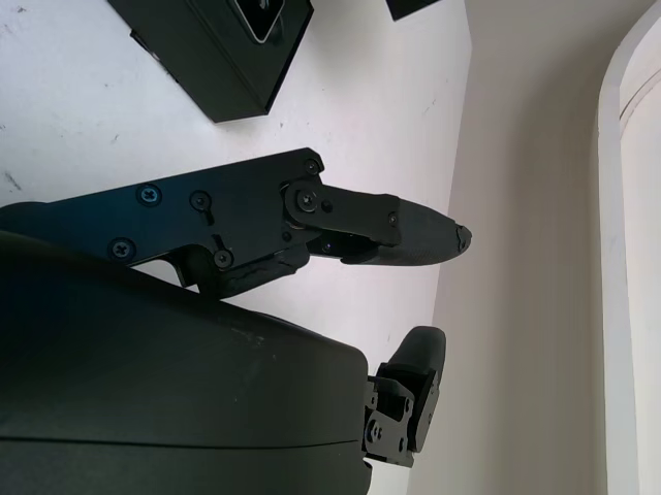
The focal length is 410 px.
The camera depth at the point at (343, 161) is 356 mm.
The depth of the point at (498, 230) is 717 mm.
From the look of it, the point at (485, 120) is 798 mm from the camera.
